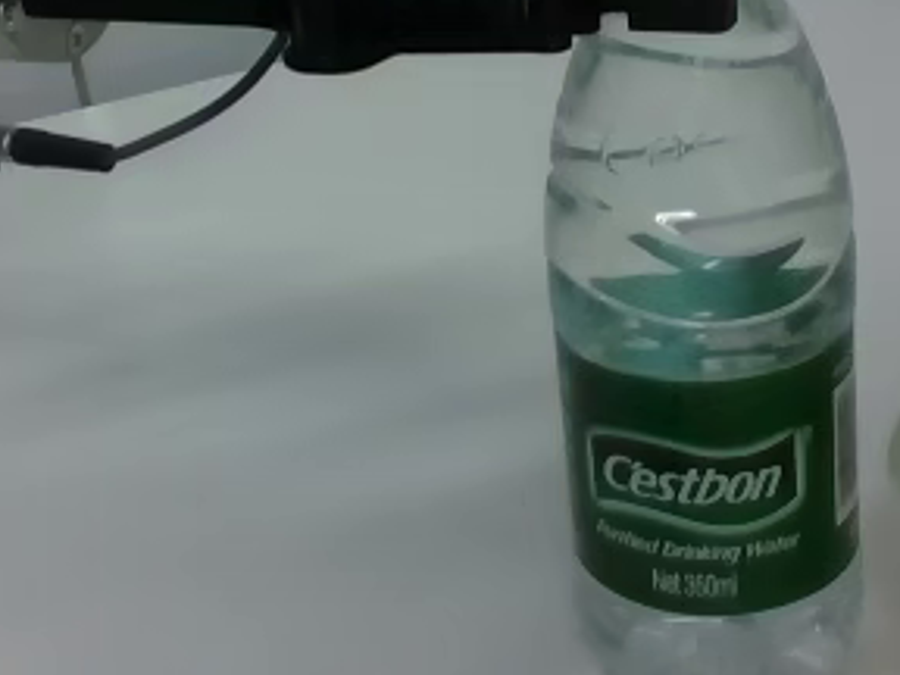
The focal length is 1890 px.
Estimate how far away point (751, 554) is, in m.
0.364
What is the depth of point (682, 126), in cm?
34.1
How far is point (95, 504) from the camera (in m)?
0.492
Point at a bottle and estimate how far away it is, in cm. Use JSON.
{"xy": [695, 189], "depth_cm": 34.2}
